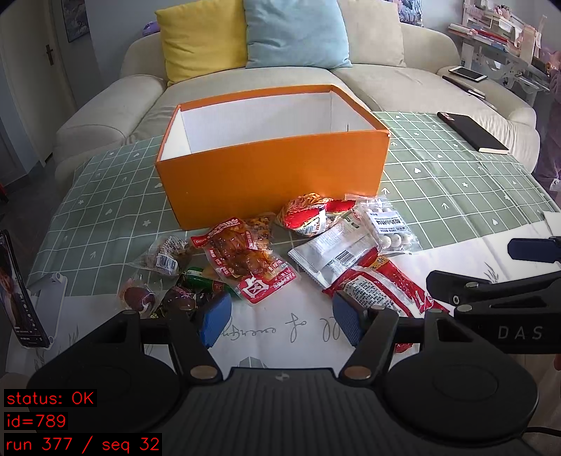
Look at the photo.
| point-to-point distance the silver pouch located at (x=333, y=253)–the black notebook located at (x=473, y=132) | 616 mm |
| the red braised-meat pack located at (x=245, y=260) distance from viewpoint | 274 mm |
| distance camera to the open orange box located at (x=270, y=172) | 310 mm |
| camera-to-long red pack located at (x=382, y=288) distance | 254 mm |
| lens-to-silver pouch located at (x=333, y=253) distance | 303 mm |
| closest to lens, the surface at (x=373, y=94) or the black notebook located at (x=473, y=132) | the black notebook located at (x=473, y=132) |
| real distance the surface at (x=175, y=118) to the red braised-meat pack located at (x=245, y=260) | 284 mm |
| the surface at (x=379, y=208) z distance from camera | 342 mm |
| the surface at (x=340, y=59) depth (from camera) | 906 mm |
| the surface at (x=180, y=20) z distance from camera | 784 mm |
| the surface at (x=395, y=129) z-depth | 548 mm |
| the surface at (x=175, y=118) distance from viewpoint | 383 mm |
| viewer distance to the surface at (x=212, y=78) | 887 mm |
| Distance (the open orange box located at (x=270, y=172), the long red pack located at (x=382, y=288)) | 185 mm |
